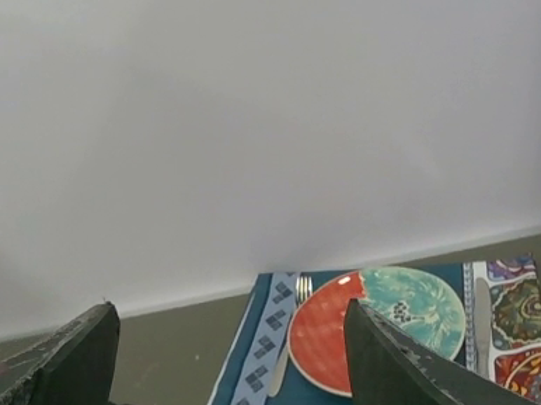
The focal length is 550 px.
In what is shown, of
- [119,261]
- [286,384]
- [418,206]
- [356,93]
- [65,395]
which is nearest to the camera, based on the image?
[65,395]

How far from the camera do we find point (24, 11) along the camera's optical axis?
68.5 cm

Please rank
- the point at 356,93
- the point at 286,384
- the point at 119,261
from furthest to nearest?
the point at 119,261
the point at 356,93
the point at 286,384

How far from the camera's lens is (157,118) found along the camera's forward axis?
2.466 feet

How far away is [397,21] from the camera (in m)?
0.68

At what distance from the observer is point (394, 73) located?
2.323 ft

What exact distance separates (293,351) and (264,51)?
0.38 meters

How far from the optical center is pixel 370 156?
769mm

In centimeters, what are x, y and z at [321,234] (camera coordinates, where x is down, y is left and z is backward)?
(5.0, -7.7, -83.8)

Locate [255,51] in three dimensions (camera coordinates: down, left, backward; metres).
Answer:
(-0.189, 0.019, -0.701)

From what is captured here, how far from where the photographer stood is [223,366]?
2.405ft

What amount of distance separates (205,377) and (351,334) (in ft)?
2.08

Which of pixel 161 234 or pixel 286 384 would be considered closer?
pixel 286 384

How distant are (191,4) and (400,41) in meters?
0.26

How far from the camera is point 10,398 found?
8.0cm

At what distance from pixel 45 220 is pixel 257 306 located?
0.36 meters

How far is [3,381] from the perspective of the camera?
3.39 inches

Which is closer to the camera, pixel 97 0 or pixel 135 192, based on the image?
pixel 97 0

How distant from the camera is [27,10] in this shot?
0.69 meters

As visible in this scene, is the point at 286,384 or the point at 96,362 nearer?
the point at 96,362

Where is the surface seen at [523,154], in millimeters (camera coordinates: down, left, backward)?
(-63, -340, -759)

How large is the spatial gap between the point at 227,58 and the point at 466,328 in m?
0.44

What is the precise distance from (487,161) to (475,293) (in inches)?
7.22
